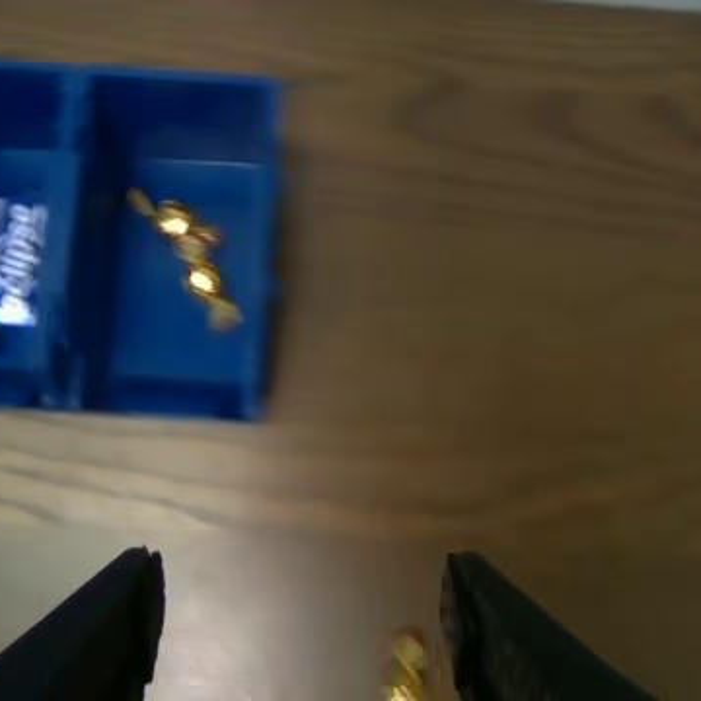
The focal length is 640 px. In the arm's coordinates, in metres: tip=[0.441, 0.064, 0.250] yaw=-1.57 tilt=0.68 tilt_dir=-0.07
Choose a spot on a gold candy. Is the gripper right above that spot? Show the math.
Gold candy: at (193, 236)
Spot straight below the gripper: (287, 493)
Gap right in the picture ≈ -0.059 m
Gap up in the picture ≈ 0.146 m
Picture right, in the arm's axes = (cos(yaw), sin(yaw)) = (cos(-1.57), sin(-1.57)) = (0.001, -1.000)
Picture up, in the arm's axes = (-sin(yaw), cos(yaw)) = (1.000, 0.001)
Move = gap right · picture right + gap up · picture up = -0.059 · (0.001, -1.000) + 0.146 · (1.000, 0.001) = (0.146, 0.059) m
Goal = tip + move = (0.441, 0.064) + (0.146, 0.059) = (0.587, 0.123) m
Length of the move = √(0.146² + 0.059²) = 0.157 m
Lined up (within 0.02 m)? 0.157 ≥ 0.02, so no
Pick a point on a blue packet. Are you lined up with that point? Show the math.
Blue packet: at (16, 226)
Spot straight below the gripper: (287, 493)
Gap right in the picture ≈ -0.151 m
Gap up in the picture ≈ 0.140 m
Picture right, in the arm's axes = (cos(yaw), sin(yaw)) = (cos(-1.57), sin(-1.57)) = (0.001, -1.000)
Picture up, in the arm's axes = (-sin(yaw), cos(yaw)) = (1.000, 0.001)
Move = gap right · picture right + gap up · picture up = -0.151 · (0.001, -1.000) + 0.140 · (1.000, 0.001) = (0.140, 0.151) m
Goal = tip + move = (0.441, 0.064) + (0.140, 0.151) = (0.581, 0.215) m
Length of the move = √(0.140² + 0.151²) = 0.206 m
Lined up (within 0.02 m)? 0.206 ≥ 0.02, so no
